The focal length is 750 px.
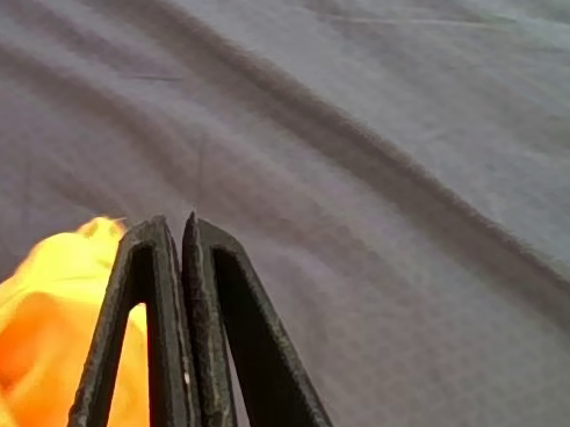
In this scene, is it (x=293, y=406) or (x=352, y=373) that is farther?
(x=352, y=373)

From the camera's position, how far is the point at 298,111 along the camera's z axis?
37.0cm

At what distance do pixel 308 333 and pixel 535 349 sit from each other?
92 mm

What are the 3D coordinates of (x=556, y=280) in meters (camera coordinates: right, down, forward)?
(0.110, 0.029, 0.346)

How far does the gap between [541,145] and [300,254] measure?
0.114 metres

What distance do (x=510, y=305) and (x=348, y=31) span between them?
14.8 centimetres

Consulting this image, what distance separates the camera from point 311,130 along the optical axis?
0.367m

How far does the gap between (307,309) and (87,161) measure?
0.129 metres

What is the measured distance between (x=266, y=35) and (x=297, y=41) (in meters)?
0.016

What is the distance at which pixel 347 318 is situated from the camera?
34.2cm

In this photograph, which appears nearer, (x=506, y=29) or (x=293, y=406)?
(x=293, y=406)

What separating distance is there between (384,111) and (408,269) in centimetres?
7.4

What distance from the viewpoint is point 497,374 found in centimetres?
33.4

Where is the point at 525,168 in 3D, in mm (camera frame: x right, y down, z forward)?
(101, -19, 359)

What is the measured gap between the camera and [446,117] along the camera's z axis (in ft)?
1.201

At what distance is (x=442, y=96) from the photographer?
36.9cm

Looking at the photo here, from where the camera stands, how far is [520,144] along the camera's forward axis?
363mm

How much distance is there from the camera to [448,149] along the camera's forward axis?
361 mm

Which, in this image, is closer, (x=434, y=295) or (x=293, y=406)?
(x=293, y=406)

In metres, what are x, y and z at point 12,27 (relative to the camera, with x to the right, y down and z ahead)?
(-0.149, -0.103, 0.395)

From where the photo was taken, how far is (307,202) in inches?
14.06
